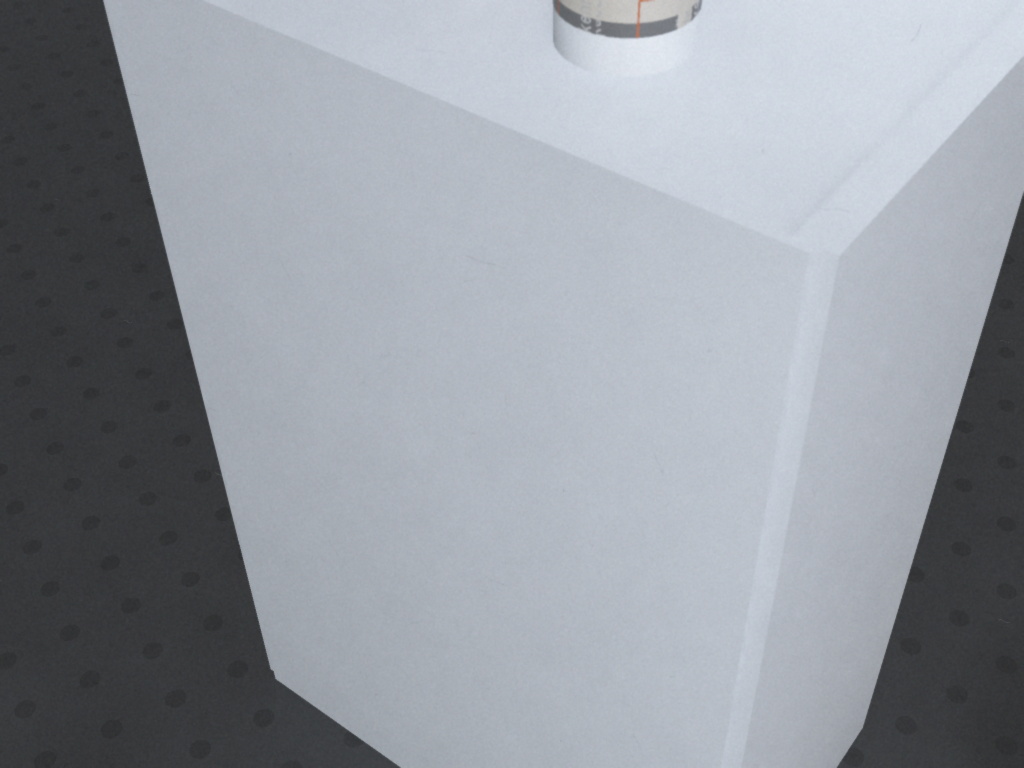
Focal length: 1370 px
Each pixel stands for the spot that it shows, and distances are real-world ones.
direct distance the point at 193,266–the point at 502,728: 12 in.
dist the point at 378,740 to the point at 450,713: 4 in.
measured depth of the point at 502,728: 29 in.
